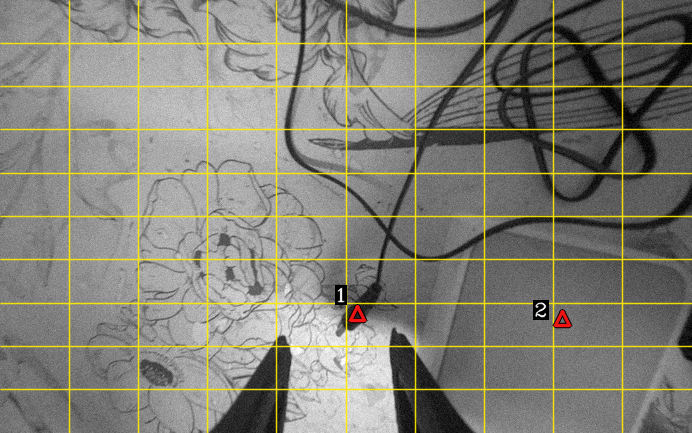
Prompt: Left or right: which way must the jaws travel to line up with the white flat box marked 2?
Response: right

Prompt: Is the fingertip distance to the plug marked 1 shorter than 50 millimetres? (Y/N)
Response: Y

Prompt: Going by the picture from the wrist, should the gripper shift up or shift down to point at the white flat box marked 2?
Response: up

